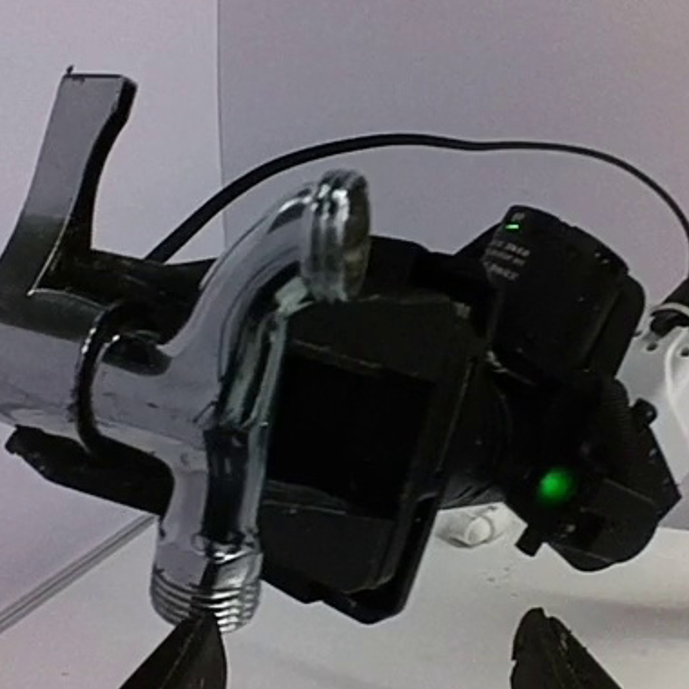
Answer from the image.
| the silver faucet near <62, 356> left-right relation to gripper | left |
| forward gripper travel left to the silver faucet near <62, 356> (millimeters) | 24 |
